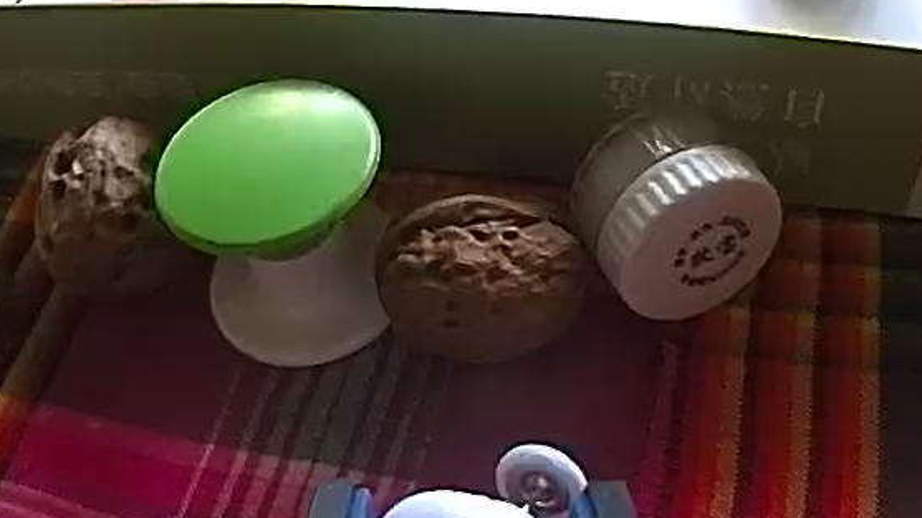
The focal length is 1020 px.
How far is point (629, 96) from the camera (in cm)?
15.1
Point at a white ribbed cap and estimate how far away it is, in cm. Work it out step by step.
Pixel: (692, 225)
Opposite edges: (616, 291), (762, 175)
Apparent size = sqrt((762 - 616)^2 + (291 - 175)^2) = 186 px
True size ≈ 2.6 cm
Distance = focal length * true size / apparent size = 1020 * 2.6 / 186 = 14.3 cm
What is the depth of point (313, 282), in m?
0.156
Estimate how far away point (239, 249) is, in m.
0.133
